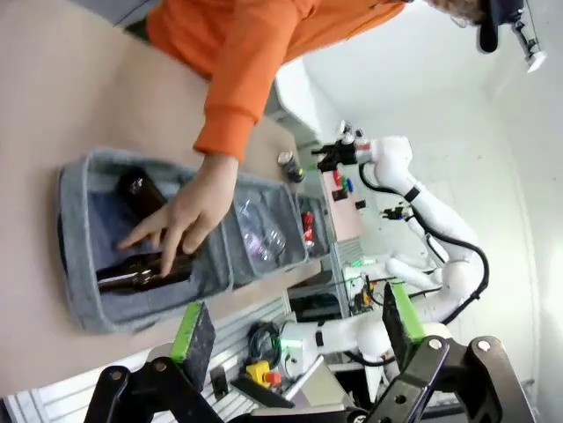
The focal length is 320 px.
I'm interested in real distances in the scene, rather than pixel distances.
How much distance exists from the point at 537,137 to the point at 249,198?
293.4 cm

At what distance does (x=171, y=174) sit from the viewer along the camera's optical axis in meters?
0.521

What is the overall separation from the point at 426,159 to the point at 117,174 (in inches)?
131.23

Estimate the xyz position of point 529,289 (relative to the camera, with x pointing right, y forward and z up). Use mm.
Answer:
(2755, 2724, -809)

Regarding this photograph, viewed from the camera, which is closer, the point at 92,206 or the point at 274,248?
the point at 92,206

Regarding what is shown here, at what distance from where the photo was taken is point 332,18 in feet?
2.101

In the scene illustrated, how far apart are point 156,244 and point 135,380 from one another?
1.423 ft

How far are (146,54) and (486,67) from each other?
3097 mm

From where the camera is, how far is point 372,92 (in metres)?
2.824

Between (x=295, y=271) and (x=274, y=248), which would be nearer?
(x=274, y=248)

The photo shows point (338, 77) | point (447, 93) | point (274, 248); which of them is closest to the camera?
point (274, 248)

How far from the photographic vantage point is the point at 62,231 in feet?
1.090

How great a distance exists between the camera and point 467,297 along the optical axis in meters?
0.825

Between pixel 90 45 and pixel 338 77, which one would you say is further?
pixel 338 77

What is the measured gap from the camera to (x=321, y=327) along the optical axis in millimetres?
1045

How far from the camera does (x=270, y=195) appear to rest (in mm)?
878

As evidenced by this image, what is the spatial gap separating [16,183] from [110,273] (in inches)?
7.05

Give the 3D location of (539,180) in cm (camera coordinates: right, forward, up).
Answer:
(252.6, 237.9, 35.7)

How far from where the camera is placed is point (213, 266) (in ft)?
1.864

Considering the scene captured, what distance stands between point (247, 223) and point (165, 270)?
0.388 m

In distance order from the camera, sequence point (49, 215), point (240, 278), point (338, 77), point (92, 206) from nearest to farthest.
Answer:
point (49, 215) → point (92, 206) → point (240, 278) → point (338, 77)

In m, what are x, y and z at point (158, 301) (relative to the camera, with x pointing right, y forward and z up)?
(-0.199, 0.477, -0.137)

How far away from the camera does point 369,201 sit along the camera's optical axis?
3400mm
